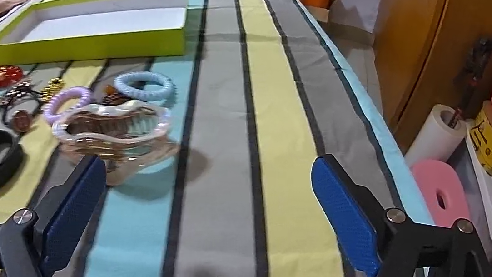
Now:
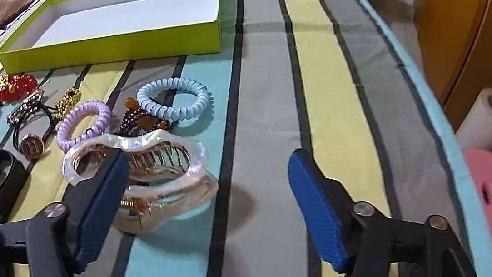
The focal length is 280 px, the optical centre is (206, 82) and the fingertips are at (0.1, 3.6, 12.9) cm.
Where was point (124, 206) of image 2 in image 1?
[104, 157]
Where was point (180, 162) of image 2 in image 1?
[149, 127]
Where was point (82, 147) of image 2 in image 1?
[69, 116]
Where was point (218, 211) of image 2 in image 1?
[180, 166]
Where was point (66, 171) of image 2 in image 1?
[56, 131]
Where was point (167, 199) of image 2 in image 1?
[138, 150]
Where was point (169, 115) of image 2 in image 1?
[141, 96]
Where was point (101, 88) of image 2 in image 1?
[82, 79]
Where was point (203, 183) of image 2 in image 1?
[168, 143]
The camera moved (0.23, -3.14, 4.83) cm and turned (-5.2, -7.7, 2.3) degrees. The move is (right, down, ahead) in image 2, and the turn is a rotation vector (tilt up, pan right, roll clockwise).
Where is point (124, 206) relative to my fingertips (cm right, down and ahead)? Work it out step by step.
Same point in image 1: (104, 157)
Lens distortion: too large to triangulate
Estimated depth ≈ 13.6 cm
Right of the camera ≈ -4.5 cm
Down from the camera ≈ 6.7 cm
From the fingertips = (right, down, depth) - fingertips = (-4.5, 6.7, 13.6) - (0.1, 3.6, 12.9) = (-4.6, 3.1, 0.7) cm
Would closing now pinch that exact spot? no
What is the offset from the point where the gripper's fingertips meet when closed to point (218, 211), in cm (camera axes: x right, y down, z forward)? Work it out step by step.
Same point in image 1: (180, 166)
Lens distortion: too large to triangulate
Estimated depth ≈ 15.0 cm
Right of the camera ≈ 0.7 cm
Down from the camera ≈ 7.4 cm
From the fingertips = (right, down, depth) - fingertips = (0.7, 7.4, 15.0) - (0.1, 3.6, 12.9) = (0.6, 3.8, 2.1) cm
Would closing now pinch that exact spot? no
